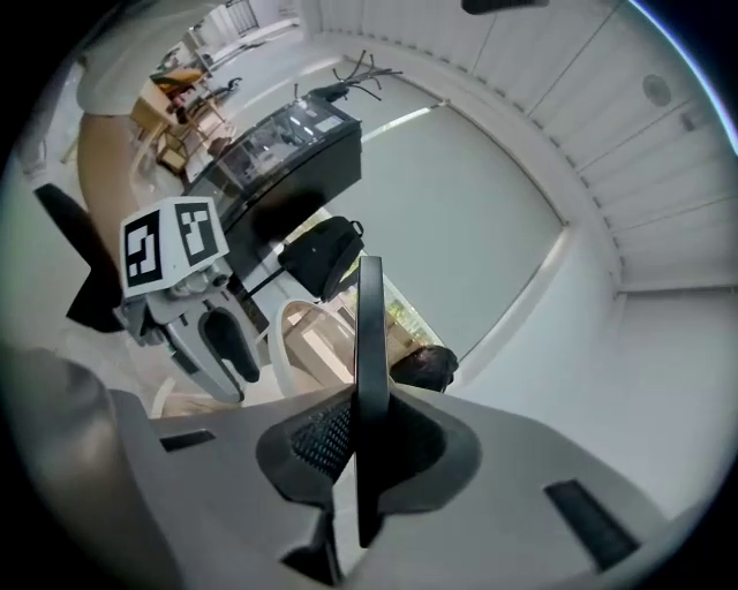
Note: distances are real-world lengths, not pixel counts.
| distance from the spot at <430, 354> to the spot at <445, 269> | 23.3 inches |
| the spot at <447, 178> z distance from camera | 46.2 inches |
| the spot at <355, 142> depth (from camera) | 25.2 inches |
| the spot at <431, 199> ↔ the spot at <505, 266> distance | 30.1 inches |
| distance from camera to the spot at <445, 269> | 45.2 inches |
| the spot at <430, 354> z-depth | 35.9 inches |
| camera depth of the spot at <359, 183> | 45.6 inches |
